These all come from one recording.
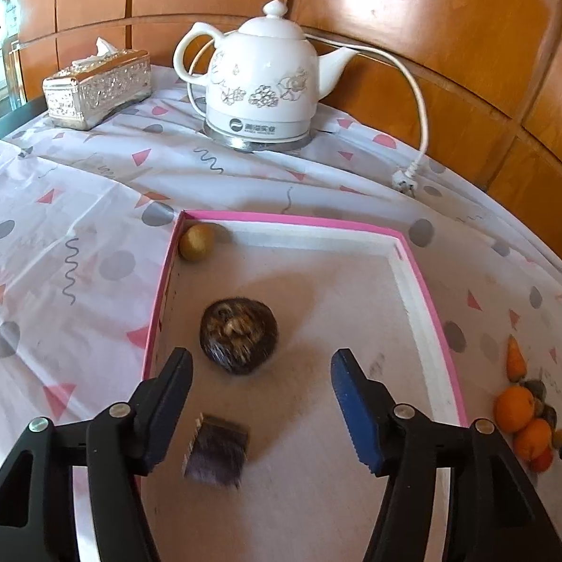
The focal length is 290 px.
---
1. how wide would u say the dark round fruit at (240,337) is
46 mm
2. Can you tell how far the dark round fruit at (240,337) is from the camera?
Looks like 160 mm.
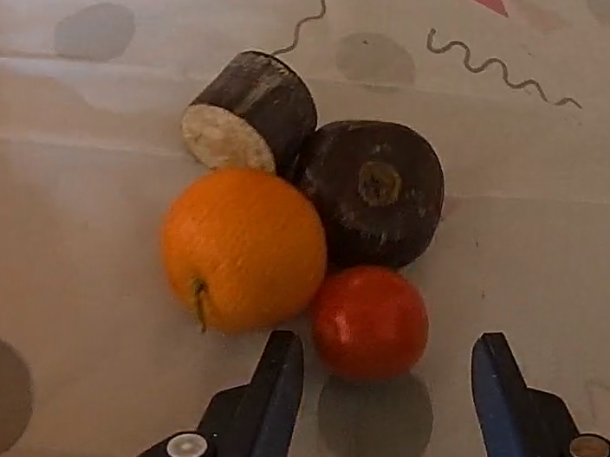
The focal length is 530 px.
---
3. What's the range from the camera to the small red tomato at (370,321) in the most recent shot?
It's roughly 119 mm from the lens.
